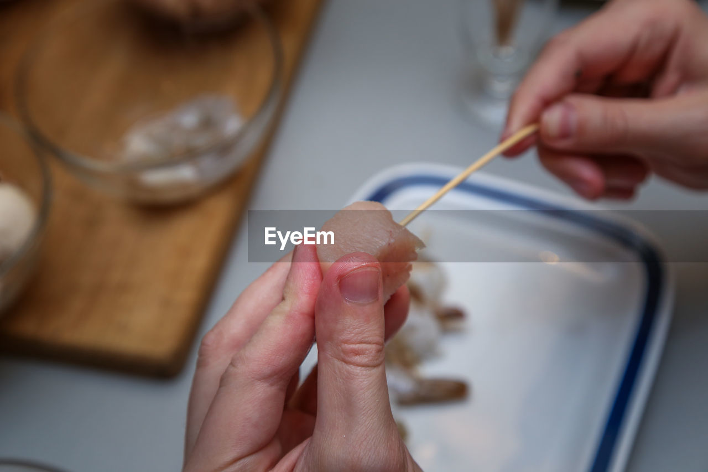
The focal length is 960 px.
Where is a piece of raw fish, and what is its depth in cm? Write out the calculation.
Position in the image: (372, 241)
Edge pixels: (327, 221), (412, 260)
Apparent size = √((412 − 327)² + (260 − 221)²) = 94 px
True size ≈ 2.9 cm
Distance from the camera = focal length × true size ÷ apparent size = 960 × 2.9 ÷ 94 = 29.6 cm
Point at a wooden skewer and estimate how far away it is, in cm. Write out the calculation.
Position in the image: (472, 169)
Edge pixels: (401, 223), (535, 124)
Apparent size = √((535 − 401)² + (223 − 124)²) = 167 px
True size ≈ 5.8 cm
Distance from the camera = focal length × true size ÷ apparent size = 960 × 5.8 ÷ 167 = 33.3 cm
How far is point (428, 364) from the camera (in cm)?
36.6
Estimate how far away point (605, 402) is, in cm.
34.5
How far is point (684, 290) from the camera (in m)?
0.378
